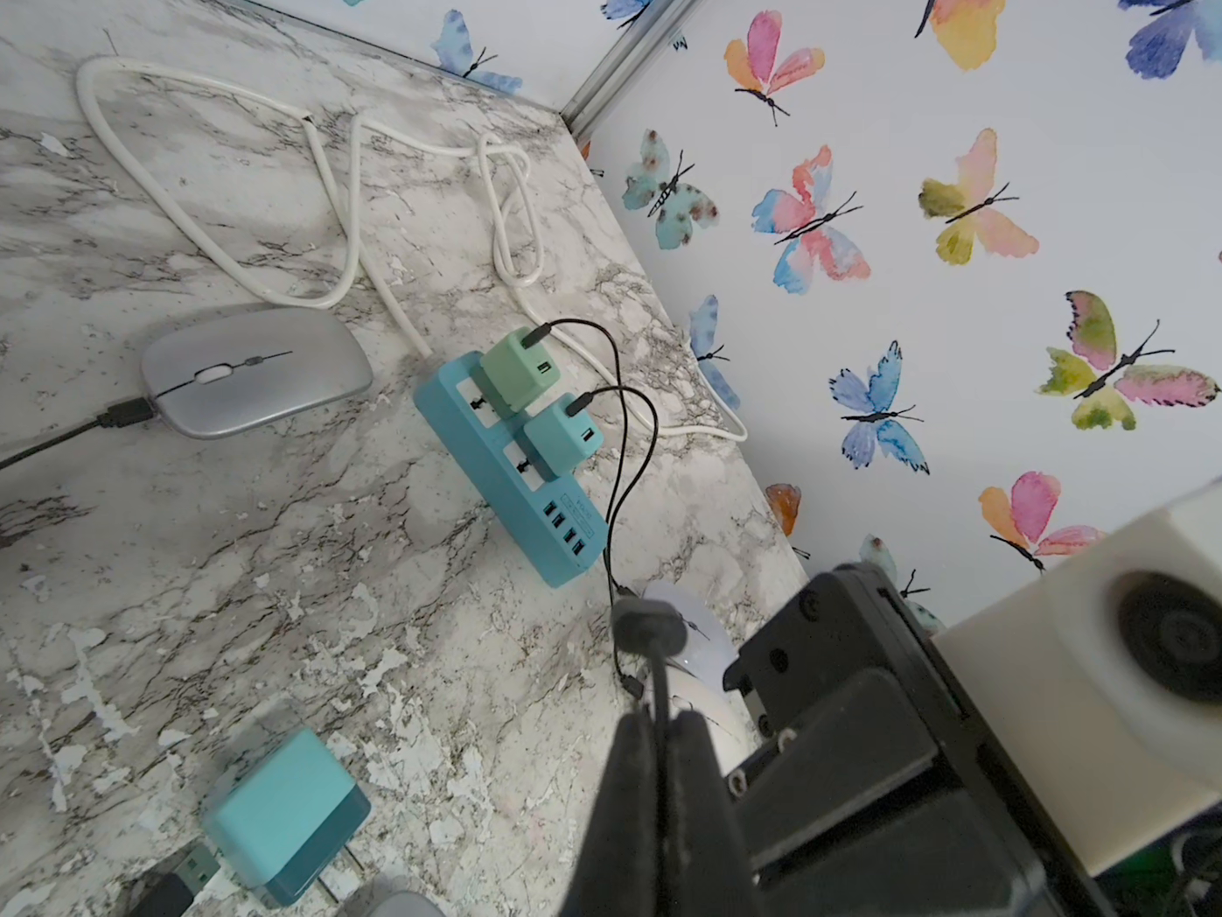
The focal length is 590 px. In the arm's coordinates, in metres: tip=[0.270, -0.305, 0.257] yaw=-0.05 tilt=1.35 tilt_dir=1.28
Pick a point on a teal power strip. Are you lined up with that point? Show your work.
Teal power strip: pixel (548, 514)
Where the gripper would land if lowered vertically: (175, 895)
Offset right in the picture ≈ 0.119 m
Offset up in the picture ≈ 0.198 m
Picture right, in the arm's axes = (cos(yaw), sin(yaw)) = (cos(-0.05), sin(-0.05)) = (0.999, -0.050)
Picture up, in the arm's axes = (-sin(yaw), cos(yaw)) = (0.050, 0.999)
Move = offset right × picture right + offset up × picture up = 0.119 × (0.999, -0.050) + 0.198 × (0.050, 0.999) = (0.129, 0.192) m
Target = tip + move = (0.270, -0.305) + (0.129, 0.192) = (0.399, -0.113) m
Length of the move = √(0.129² + 0.192²) = 0.231 m
Lined up (within 0.02 m)? 0.231 ≥ 0.02, so no
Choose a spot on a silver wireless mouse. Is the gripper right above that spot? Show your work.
Silver wireless mouse: pixel (250, 367)
Where the gripper would land if lowered vertically: (175, 895)
Offset right in the picture ≈ -0.070 m, after correcting for the viewing angle (in raw pixels, the point is right of the landing spot)
Offset up in the picture ≈ 0.195 m
Picture right, in the arm's axes = (cos(yaw), sin(yaw)) = (cos(-0.05), sin(-0.05)) = (0.999, -0.050)
Picture up, in the arm's axes = (-sin(yaw), cos(yaw)) = (0.050, 0.999)
Move = offset right × picture right + offset up × picture up = -0.070 × (0.999, -0.050) + 0.195 × (0.050, 0.999) = (-0.060, 0.198) m
Target = tip + move = (0.270, -0.305) + (-0.060, 0.198) = (0.210, -0.107) m
Length of the move = √((-0.060)² + 0.198²) = 0.207 m
Lined up (within 0.02 m)? 0.207 ≥ 0.02, so no
